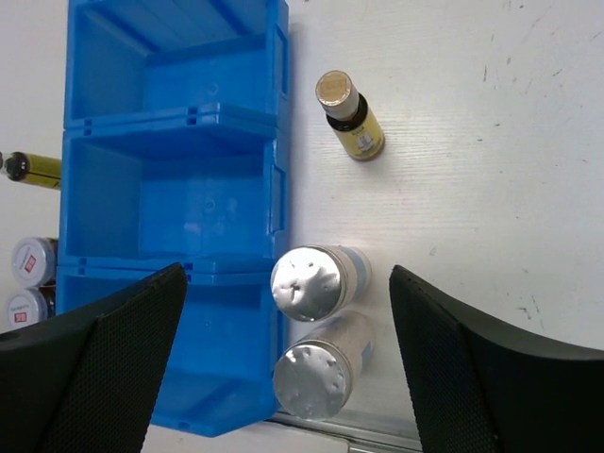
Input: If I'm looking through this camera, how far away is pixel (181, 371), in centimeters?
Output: 47.4 centimeters from the camera.
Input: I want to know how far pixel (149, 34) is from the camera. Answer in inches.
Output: About 18.3 inches.
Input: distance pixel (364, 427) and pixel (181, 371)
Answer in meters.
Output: I get 0.238 meters.
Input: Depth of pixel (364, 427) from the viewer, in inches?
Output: 16.0 inches, roughly.
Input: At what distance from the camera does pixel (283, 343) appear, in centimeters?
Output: It's roughly 40.5 centimeters from the lens.
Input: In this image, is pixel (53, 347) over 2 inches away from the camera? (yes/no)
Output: Yes
